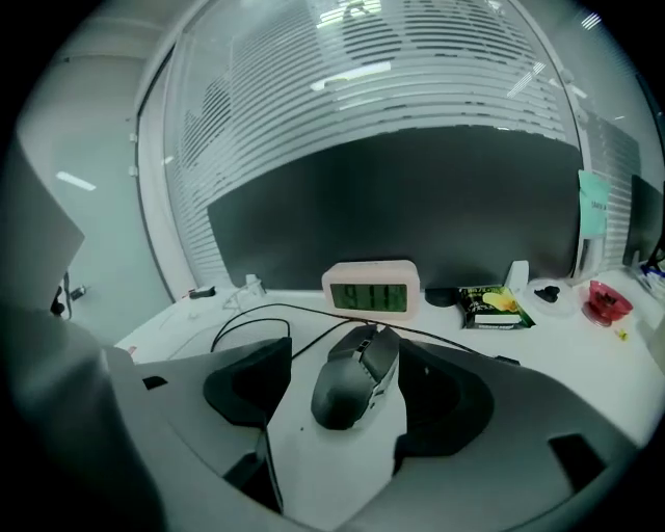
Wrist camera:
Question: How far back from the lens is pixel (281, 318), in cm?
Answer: Approximately 26.7 cm.

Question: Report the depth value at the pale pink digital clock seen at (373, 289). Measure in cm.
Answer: Approximately 20.4 cm.

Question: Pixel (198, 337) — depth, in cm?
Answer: Approximately 23.8 cm.

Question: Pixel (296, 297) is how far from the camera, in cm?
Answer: Approximately 32.2 cm.

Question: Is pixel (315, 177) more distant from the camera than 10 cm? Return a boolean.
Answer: True

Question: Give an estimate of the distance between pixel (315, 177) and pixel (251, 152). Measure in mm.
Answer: Approximately 231 mm.

